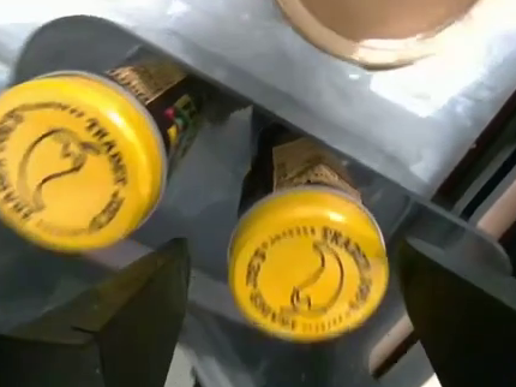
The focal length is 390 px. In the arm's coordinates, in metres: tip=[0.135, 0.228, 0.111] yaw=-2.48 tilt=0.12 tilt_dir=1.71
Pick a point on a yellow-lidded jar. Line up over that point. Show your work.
Yellow-lidded jar: at (307, 260)
Spot straight below the gripper: (297, 246)
Gap right in the picture ≈ 0.004 m
Gap up in the picture ≈ -0.005 m
Picture right, in the arm's axes = (cos(yaw), sin(yaw)) = (cos(-2.48), sin(-2.48)) = (-0.789, -0.614)
Picture up, in the arm's axes = (-sin(yaw), cos(yaw)) = (0.614, -0.789)
Move = gap right × picture right + gap up × picture up = 0.004 × (-0.789, -0.614) + (-0.005) × (0.614, -0.789) = (-0.006, 0.001) m
Goal = tip + move = (0.135, 0.228) + (-0.006, 0.001) = (0.129, 0.229) m
Length of the move = √((-0.006)² + 0.001²) = 0.006 m
Already lined up (within 0.02 m)? 0.006 < 0.02, so yes
